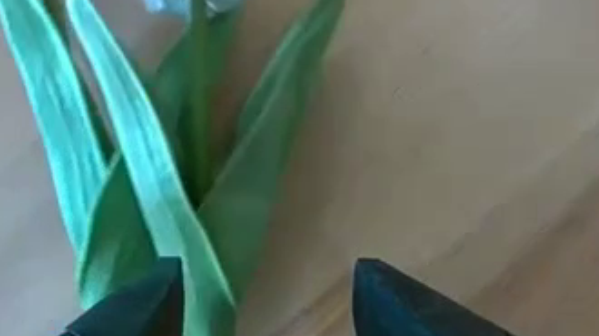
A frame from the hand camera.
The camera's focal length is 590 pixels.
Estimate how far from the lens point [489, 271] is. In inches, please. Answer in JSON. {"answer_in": 5.8}
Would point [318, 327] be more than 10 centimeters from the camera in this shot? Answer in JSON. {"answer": true}
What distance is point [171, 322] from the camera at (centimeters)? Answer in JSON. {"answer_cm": 8.5}
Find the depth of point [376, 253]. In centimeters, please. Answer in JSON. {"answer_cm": 14.4}
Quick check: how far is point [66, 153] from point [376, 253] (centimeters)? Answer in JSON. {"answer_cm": 7.6}
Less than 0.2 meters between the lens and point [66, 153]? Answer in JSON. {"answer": true}
